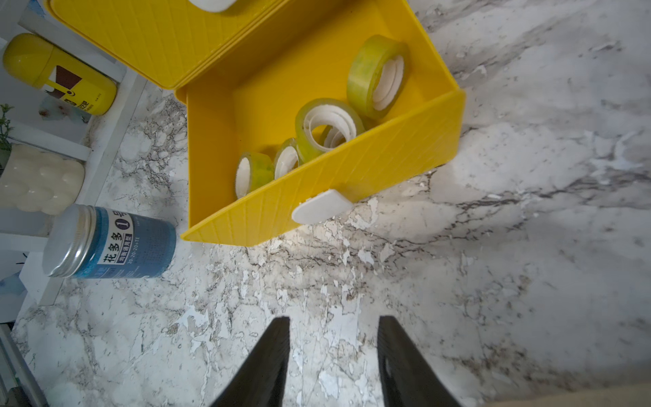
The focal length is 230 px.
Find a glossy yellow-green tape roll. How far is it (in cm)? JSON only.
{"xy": [378, 70], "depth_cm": 15.4}
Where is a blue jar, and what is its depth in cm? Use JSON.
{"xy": [102, 243], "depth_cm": 20.6}
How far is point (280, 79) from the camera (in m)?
0.244
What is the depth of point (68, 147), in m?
0.396
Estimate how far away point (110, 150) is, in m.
0.398
